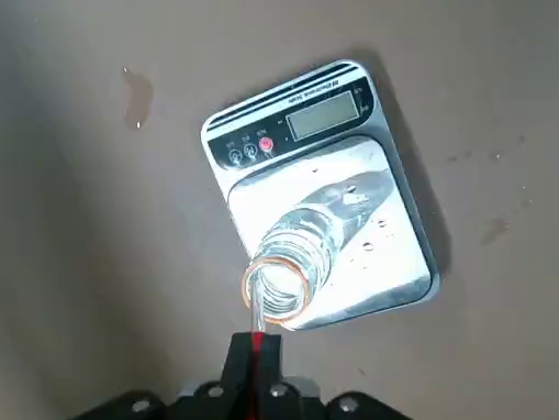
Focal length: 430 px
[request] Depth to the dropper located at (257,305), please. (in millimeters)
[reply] 223
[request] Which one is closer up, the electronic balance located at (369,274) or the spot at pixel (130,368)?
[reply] electronic balance located at (369,274)
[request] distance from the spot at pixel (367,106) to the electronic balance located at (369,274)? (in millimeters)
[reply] 133
